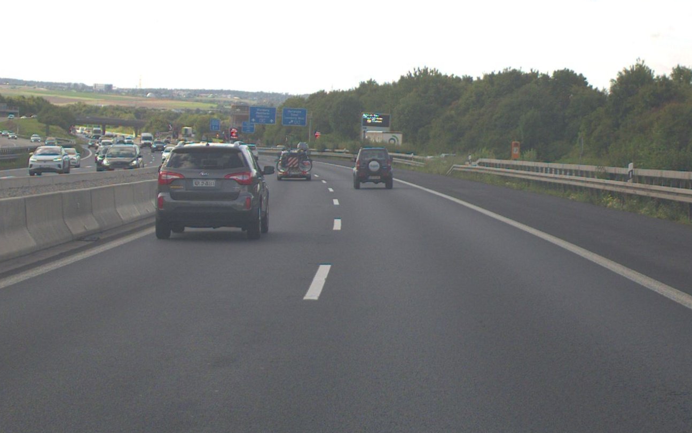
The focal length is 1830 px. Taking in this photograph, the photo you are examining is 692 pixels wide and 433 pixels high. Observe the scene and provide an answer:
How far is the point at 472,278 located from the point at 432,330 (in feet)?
21.5

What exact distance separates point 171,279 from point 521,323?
6.69 metres

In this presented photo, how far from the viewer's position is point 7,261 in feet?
81.8

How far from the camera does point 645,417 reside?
34.7 ft

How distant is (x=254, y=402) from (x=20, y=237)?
15.8 metres

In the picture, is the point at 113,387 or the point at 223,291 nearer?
the point at 113,387

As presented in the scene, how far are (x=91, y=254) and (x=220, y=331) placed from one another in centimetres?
1172

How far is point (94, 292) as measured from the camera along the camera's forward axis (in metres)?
19.8

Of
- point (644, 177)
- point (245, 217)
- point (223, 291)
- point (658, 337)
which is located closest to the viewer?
point (658, 337)

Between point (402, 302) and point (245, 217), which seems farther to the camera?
point (245, 217)

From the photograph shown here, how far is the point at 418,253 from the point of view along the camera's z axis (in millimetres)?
27630

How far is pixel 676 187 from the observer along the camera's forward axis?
47325 millimetres

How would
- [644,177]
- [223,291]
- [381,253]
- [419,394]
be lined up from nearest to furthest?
[419,394] < [223,291] < [381,253] < [644,177]

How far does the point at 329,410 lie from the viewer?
10.9 metres

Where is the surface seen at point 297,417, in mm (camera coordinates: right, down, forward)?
(-284, 1152, 10596)

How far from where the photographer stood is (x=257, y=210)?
30.4 metres

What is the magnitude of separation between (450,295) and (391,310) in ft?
6.05

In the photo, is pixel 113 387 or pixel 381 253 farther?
pixel 381 253

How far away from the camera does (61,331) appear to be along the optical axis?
1547 cm

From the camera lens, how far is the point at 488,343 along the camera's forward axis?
14689 millimetres

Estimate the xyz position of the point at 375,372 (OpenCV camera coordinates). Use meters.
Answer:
(0.20, 1.06, 12.62)

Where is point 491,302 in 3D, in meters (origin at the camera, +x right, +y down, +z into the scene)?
(1.48, 0.87, 18.68)

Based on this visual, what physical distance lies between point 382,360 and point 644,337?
8.99 feet
